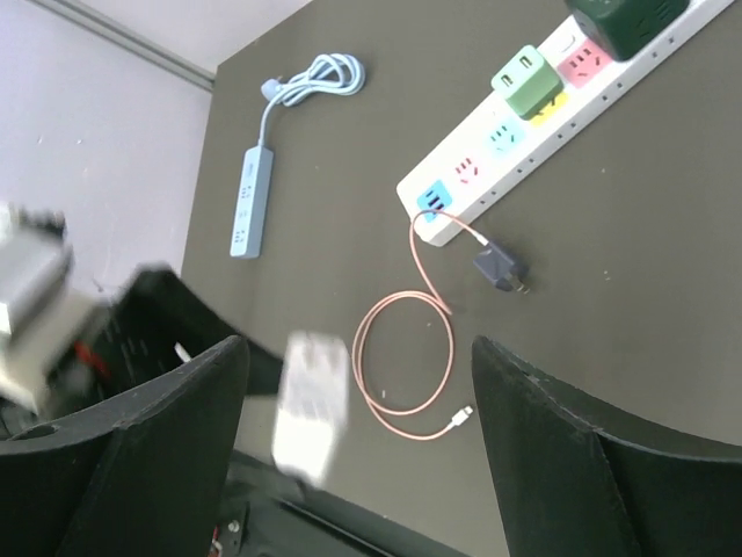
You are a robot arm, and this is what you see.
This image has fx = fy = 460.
Suppose the left side of the image were blacked out. Would the white power strip be hidden?

no

Would a gripper starting at the left edge of the image have more or less risk of hitting the green adapter than one at the right edge?

less

Counting pixel columns from the left edge, does the white power strip come before the middle column?

no

